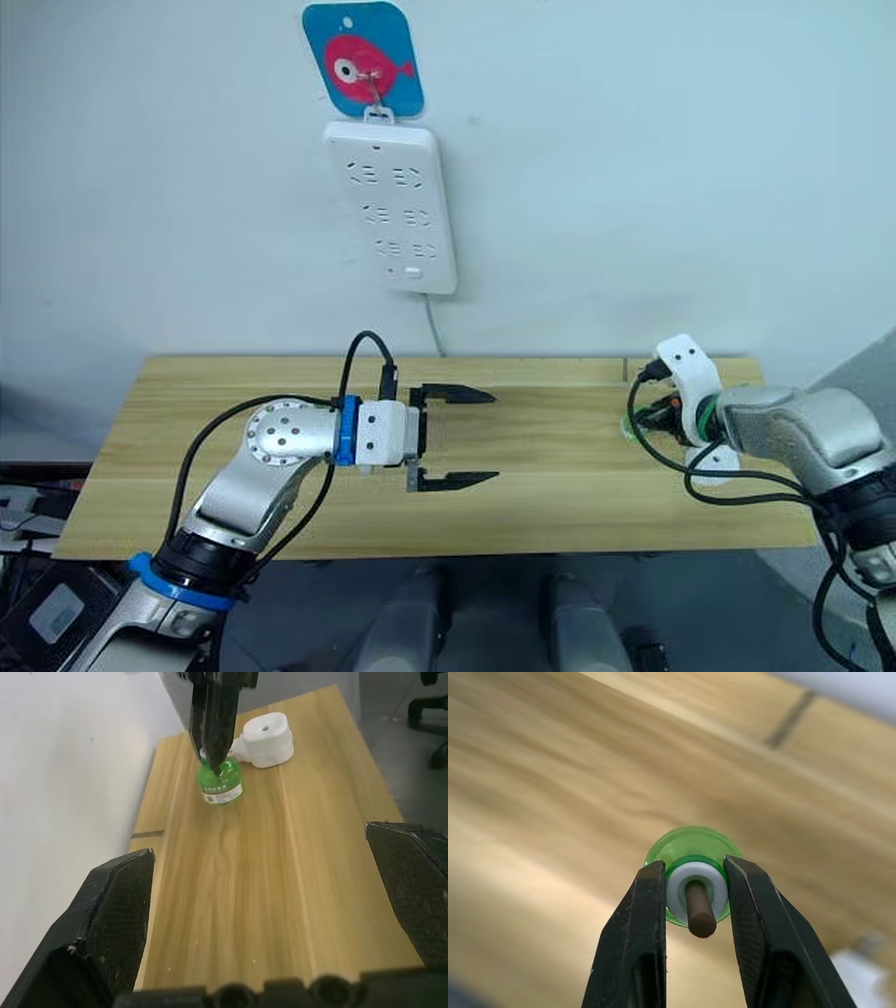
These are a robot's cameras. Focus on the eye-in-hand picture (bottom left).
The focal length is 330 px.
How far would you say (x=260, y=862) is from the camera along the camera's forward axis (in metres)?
0.329

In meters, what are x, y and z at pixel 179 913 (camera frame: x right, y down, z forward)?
(-0.042, 0.071, 0.320)

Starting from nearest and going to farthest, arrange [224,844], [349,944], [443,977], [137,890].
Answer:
[443,977] → [137,890] → [349,944] → [224,844]

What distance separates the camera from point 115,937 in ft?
0.236

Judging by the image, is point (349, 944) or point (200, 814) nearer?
point (349, 944)

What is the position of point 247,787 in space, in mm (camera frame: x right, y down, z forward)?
(29, -63, 402)

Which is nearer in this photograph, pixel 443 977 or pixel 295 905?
pixel 443 977

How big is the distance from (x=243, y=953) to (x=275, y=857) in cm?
9.8

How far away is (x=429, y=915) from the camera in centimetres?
7.0

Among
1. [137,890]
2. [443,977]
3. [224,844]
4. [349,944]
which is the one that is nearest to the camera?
[443,977]

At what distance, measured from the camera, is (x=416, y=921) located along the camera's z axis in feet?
0.248

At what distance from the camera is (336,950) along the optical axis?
10.00 inches

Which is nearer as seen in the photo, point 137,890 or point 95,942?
point 95,942

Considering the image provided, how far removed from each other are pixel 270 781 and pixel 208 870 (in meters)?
0.134

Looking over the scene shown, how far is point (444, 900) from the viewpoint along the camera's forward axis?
6.5 cm

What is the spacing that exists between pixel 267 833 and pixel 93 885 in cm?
28.4

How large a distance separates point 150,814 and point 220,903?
0.585 feet

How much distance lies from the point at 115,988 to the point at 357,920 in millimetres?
235

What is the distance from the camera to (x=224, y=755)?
0.333 meters

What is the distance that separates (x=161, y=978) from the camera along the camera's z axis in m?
0.285

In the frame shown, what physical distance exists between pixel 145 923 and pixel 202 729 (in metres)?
0.252

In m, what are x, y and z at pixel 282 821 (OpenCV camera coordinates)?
(0.063, -0.020, 0.353)

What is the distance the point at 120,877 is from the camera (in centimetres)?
8.0
